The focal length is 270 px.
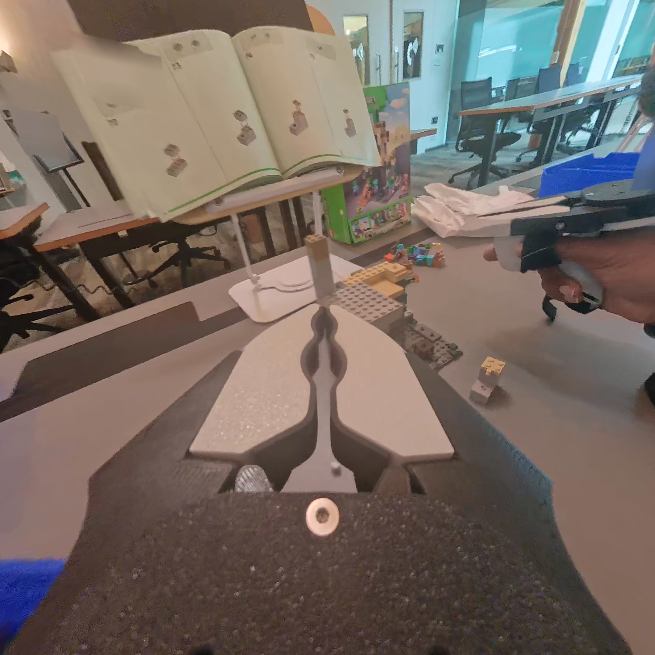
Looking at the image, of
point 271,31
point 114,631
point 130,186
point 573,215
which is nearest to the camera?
point 114,631

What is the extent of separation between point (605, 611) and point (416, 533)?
0.719 feet

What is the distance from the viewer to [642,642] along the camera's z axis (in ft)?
0.479

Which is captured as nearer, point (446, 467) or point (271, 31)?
point (446, 467)

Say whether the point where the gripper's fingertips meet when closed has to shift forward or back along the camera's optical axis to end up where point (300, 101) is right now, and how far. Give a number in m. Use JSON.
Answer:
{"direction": "forward", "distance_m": 0.225}

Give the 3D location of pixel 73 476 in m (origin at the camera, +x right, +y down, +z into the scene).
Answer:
(-0.247, 0.145, 0.267)

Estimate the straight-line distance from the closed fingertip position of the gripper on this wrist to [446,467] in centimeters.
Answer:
9.6

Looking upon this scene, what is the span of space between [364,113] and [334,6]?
5214 mm

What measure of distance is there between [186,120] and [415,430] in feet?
1.383

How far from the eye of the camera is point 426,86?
4.937 metres

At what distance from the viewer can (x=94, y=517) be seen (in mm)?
51

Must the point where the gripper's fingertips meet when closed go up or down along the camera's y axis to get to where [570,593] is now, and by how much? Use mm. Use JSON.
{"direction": "down", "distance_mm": 52}

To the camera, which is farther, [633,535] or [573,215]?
[573,215]

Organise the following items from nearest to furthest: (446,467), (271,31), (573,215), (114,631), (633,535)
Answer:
(114,631), (446,467), (633,535), (573,215), (271,31)

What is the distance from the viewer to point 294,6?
381mm

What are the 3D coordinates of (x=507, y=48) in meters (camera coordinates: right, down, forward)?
(2.867, -4.452, 4.387)

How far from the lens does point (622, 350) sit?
0.294m

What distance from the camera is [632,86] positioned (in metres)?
3.163

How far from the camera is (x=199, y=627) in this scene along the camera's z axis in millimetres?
37

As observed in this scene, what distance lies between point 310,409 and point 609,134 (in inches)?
229.03

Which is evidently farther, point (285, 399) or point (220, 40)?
point (220, 40)

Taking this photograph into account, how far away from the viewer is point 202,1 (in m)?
0.335

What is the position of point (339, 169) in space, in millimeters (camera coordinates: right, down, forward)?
(19, -243, 423)

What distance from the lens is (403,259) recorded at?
0.527 meters

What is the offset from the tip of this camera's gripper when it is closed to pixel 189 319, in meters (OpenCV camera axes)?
(-0.233, -0.004, 0.321)

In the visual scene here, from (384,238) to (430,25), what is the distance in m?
6.292

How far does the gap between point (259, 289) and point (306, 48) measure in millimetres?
353
